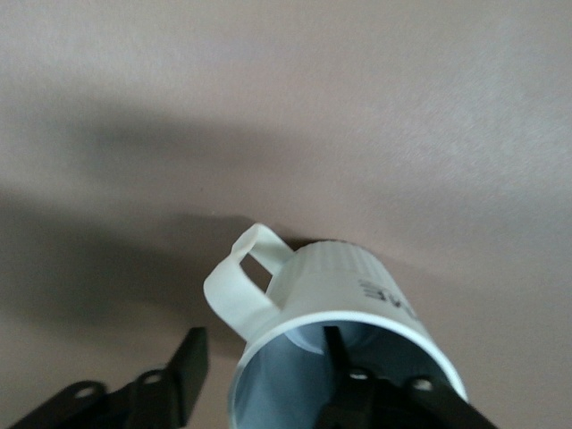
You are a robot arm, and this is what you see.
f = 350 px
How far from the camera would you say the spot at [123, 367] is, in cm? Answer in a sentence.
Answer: Relative to the camera, the spot at [123, 367] sits at a depth of 23.3 cm.
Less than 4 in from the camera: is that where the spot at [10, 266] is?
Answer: nope
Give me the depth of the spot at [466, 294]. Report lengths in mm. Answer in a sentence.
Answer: In this image, the depth of the spot at [466, 294] is roughly 206 mm.
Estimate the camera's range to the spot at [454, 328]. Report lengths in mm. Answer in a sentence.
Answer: The spot at [454, 328] sits 211 mm from the camera.
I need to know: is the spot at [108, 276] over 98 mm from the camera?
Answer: yep
